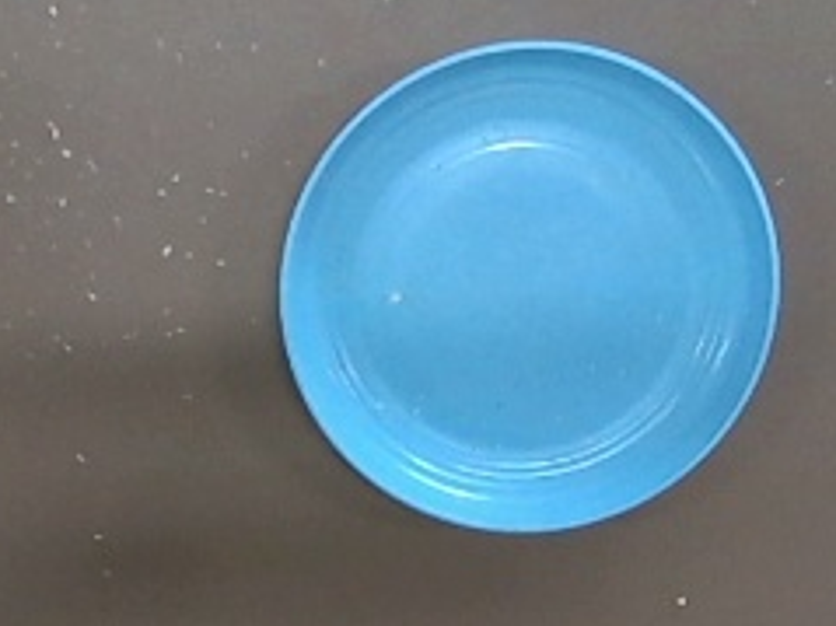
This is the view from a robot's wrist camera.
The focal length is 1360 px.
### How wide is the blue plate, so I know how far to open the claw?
Approximately 19.7 centimetres.

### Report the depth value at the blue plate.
Approximately 55.0 centimetres.

